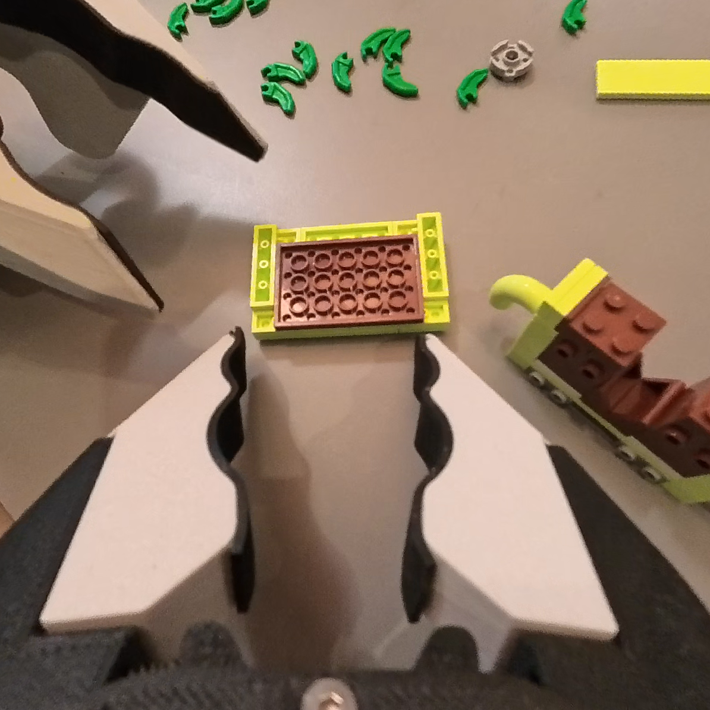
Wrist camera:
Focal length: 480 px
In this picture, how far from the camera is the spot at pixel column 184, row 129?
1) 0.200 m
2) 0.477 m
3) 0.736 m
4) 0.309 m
1
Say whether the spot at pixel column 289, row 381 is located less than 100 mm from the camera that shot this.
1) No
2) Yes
1
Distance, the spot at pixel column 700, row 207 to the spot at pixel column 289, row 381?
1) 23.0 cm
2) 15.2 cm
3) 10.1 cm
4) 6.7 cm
2
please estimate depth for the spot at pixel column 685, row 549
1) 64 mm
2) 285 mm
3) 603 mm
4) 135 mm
4
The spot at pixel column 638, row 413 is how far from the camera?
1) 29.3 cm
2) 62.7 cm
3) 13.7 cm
3
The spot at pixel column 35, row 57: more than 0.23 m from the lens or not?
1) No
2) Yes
1
